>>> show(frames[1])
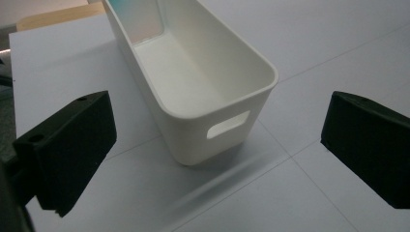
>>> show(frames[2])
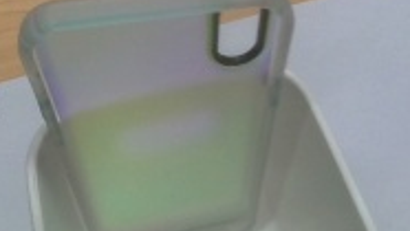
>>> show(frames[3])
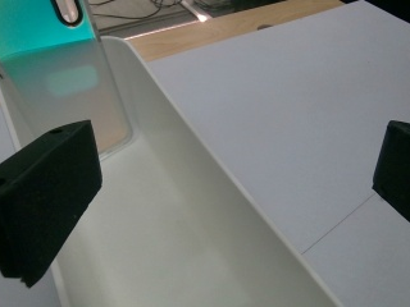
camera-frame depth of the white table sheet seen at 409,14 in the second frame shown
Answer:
12.0 in
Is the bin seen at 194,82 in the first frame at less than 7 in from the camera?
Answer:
no
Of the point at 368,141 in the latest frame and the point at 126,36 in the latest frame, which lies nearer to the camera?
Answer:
the point at 368,141 in the latest frame
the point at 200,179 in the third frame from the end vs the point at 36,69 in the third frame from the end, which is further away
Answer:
the point at 36,69 in the third frame from the end
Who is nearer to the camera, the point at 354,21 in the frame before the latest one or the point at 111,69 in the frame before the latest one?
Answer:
the point at 111,69 in the frame before the latest one
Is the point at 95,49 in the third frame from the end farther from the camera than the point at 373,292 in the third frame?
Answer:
yes
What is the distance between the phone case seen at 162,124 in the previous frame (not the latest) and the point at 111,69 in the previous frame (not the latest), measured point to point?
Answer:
1.4 in
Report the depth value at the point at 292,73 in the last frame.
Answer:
15.1 in
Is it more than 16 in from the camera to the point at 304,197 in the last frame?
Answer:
no
